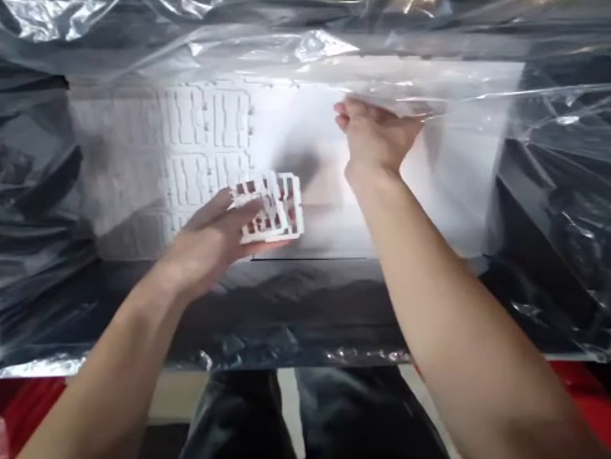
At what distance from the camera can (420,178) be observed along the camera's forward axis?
0.475 meters

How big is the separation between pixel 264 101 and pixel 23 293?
0.327m

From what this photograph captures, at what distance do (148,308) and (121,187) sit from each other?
0.751 feet

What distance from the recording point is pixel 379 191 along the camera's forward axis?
1.025ft

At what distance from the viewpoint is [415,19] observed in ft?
0.701

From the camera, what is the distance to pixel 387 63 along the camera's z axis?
386 mm

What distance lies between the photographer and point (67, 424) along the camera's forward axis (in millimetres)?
263

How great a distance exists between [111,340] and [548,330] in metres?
0.376

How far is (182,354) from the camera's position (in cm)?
35.1

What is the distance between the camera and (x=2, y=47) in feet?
0.753

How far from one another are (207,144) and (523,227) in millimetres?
368

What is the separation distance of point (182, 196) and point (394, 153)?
26.2 centimetres

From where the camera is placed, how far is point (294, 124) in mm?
427

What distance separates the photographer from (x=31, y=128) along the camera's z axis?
28.7cm

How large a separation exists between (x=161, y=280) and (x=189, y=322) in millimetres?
74

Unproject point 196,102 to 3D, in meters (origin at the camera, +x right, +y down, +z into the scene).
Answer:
(-0.119, -0.182, 0.403)

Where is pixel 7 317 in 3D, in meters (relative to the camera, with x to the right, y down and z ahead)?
(-0.246, 0.095, 0.338)

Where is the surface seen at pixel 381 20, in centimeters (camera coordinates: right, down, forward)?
(4.6, -16.3, 21.3)
